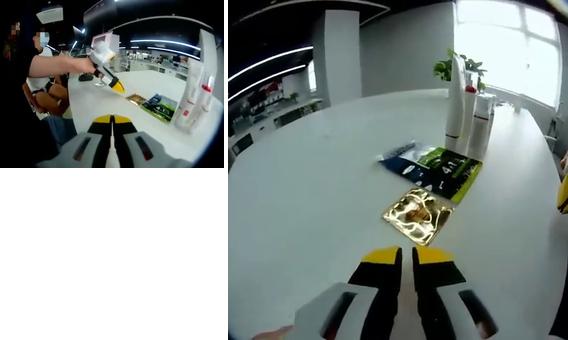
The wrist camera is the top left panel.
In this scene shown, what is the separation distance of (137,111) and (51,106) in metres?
0.689

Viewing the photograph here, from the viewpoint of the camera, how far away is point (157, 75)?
2.376 ft

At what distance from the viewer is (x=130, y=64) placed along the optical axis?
9.841 feet

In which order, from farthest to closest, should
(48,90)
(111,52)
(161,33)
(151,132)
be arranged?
(161,33), (48,90), (111,52), (151,132)

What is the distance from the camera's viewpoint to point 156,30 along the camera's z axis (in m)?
2.461

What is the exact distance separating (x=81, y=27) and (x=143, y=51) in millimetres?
4227

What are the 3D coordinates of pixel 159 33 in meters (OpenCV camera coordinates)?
(2.509, -2.619, 2.584)

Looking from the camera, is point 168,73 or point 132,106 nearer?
point 132,106

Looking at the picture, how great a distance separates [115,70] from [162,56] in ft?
10.866

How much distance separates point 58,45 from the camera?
372.1 centimetres

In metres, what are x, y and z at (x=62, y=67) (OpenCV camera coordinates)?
(-0.184, -0.059, 0.226)

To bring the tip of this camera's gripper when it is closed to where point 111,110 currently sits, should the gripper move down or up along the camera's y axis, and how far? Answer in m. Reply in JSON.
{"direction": "down", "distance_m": 0.026}

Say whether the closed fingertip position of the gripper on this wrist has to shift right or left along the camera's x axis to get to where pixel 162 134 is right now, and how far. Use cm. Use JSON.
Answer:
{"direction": "right", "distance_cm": 11.3}

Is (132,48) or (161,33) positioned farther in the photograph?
(132,48)

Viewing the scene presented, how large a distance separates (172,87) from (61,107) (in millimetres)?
1063

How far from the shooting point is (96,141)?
0.154 feet

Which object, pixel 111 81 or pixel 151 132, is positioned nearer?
pixel 151 132

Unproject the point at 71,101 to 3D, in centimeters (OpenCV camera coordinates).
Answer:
(-14.5, 6.7, 22.9)

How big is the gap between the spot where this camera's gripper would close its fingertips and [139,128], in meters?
0.080

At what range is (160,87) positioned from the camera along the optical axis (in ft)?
1.257

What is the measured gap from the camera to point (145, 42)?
4.221 meters

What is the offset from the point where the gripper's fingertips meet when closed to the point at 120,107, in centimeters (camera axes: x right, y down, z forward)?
(1.6, 2.2, 9.6)

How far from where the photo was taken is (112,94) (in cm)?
30.5

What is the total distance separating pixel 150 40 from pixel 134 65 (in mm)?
2748

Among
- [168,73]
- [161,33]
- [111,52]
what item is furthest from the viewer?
[161,33]

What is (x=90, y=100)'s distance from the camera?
252 mm

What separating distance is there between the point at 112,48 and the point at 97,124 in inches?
178.62
